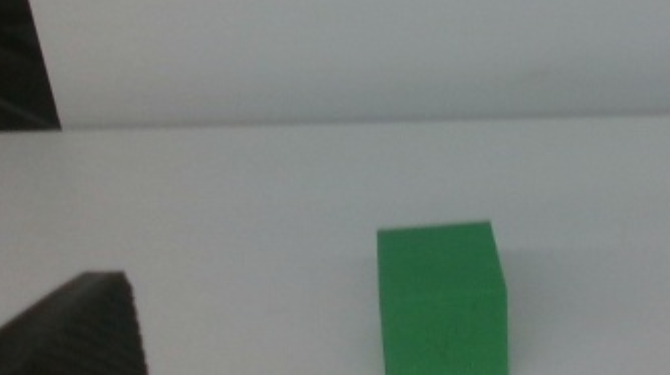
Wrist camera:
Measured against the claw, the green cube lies left.
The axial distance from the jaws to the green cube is 19.6 cm.
